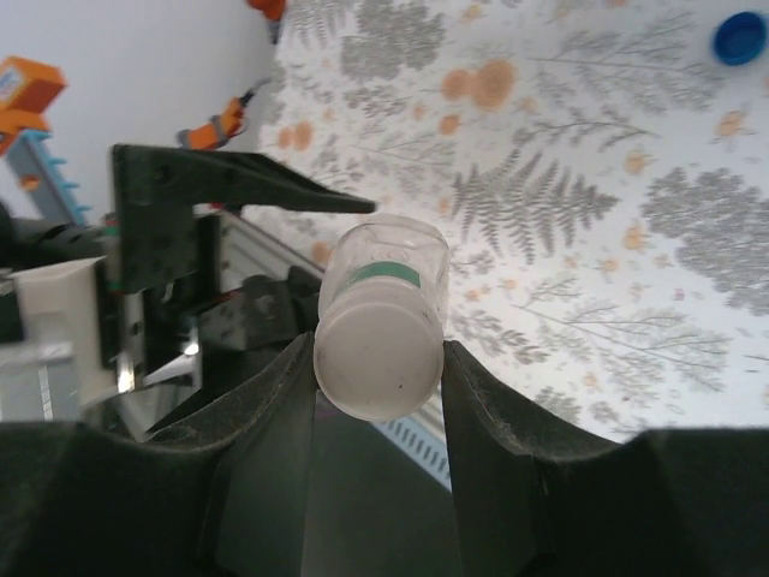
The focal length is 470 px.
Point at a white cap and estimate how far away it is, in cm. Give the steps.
Position in the image: (377, 357)
Edges: (378, 277), (378, 421)
Span in pixels = 421 - 277 = 144 px
Physical span ≈ 4.3 cm
Depth = focal length × physical span / span in pixels = 470 × 4.3 / 144 = 14.0 cm
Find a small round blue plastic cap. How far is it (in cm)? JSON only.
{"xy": [740, 36], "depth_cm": 31.1}
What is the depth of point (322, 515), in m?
0.630
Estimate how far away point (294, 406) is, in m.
0.110
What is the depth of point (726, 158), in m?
0.324
